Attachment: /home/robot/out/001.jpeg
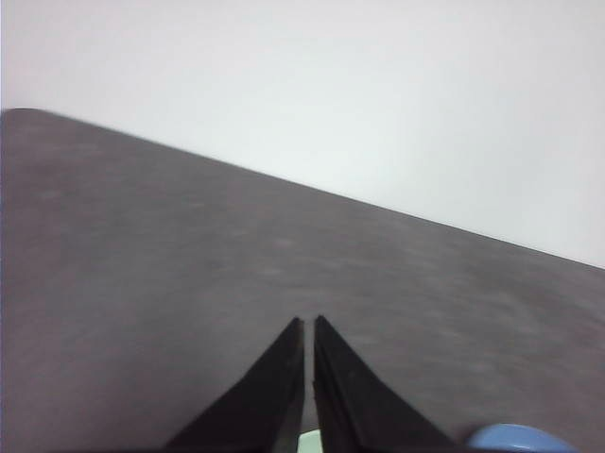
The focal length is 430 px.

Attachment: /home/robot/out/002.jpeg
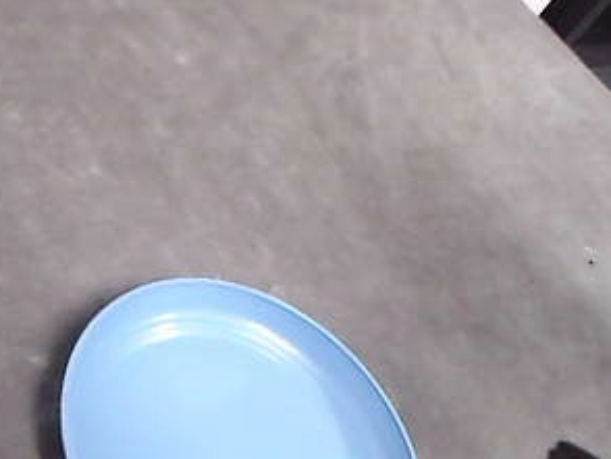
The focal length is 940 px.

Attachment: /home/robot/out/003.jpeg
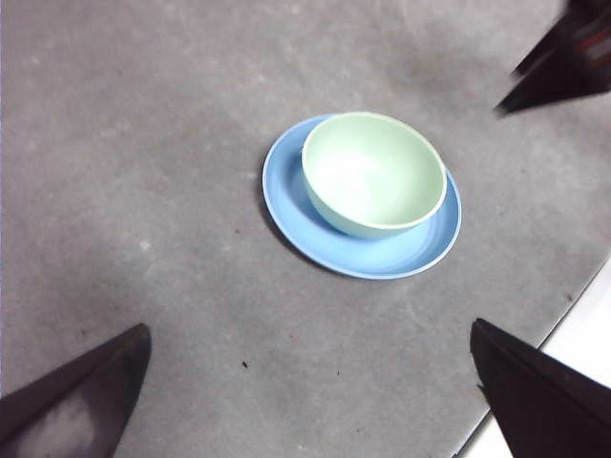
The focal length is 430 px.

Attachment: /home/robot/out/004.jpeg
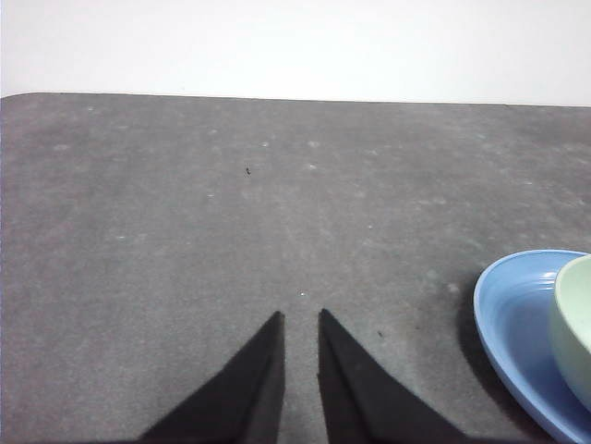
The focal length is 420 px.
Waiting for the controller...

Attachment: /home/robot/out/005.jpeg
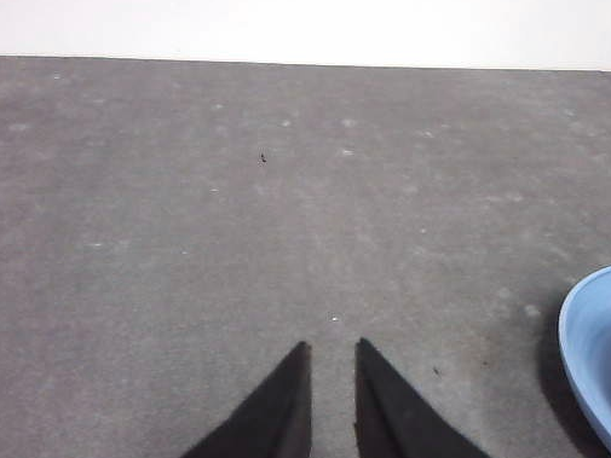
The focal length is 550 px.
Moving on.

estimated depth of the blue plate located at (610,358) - 11.4 inches
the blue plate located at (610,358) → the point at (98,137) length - 17.0 inches
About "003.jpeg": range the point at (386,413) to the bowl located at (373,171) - 9.5 inches
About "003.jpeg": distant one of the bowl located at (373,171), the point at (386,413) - the bowl located at (373,171)
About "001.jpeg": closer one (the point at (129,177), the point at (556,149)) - the point at (129,177)
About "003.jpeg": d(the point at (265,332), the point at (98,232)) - 6.7 inches
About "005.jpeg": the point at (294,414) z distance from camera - 3.7 inches
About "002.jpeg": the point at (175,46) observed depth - 27.5 inches
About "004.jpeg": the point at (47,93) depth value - 25.6 inches
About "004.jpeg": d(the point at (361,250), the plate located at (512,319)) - 5.0 inches
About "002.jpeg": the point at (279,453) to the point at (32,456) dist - 5.3 inches
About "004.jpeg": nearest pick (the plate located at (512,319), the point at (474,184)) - the plate located at (512,319)
